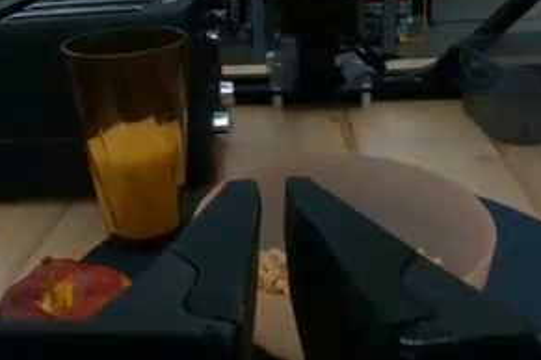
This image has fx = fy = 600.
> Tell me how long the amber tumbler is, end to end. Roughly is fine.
0.16 m
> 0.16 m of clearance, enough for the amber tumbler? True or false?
true
